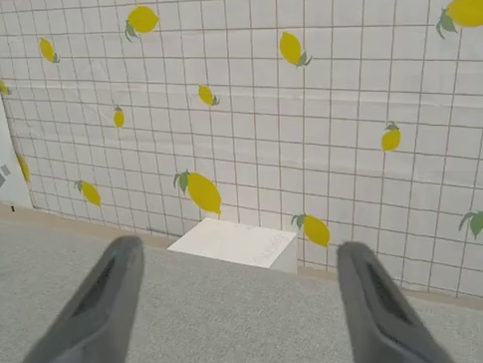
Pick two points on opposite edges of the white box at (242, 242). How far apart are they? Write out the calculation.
Physical size: about 23.8 cm
Endpoints: (186, 232), (296, 253)
Apparent size = sqrt((296 - 186)^2 + (253 - 232)^2) = 112 px
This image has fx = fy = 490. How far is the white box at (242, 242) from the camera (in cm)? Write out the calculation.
Depth = focal length * physical size / apparent size = 490 * 23.8 / 112 = 104.1 cm
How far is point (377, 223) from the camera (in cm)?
92.0
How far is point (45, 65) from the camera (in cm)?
116.9
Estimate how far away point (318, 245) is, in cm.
100.5
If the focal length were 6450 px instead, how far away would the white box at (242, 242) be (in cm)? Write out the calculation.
Depth = focal length * physical size / apparent size = 6450 * 23.8 / 112 = 1370.6 cm
